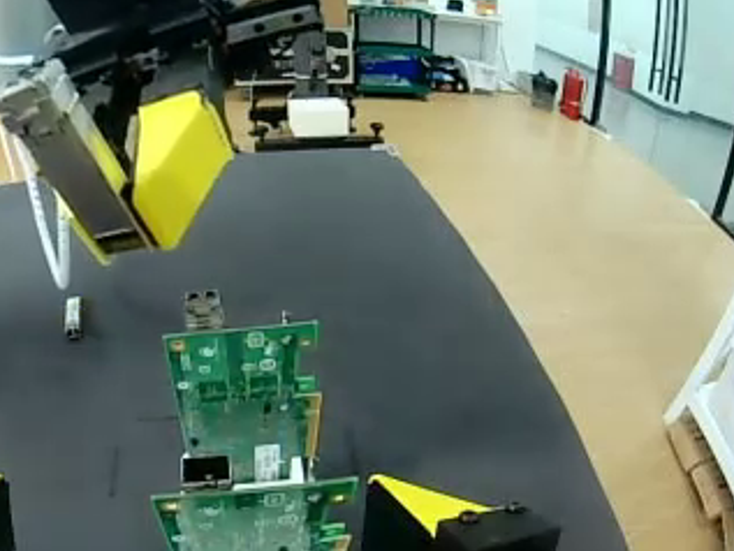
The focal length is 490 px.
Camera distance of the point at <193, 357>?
196 millimeters
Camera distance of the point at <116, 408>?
319 millimeters
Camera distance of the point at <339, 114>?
2373 millimeters
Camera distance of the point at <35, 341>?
361 millimeters
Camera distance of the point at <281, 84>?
3094 millimeters
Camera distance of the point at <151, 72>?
163 millimeters
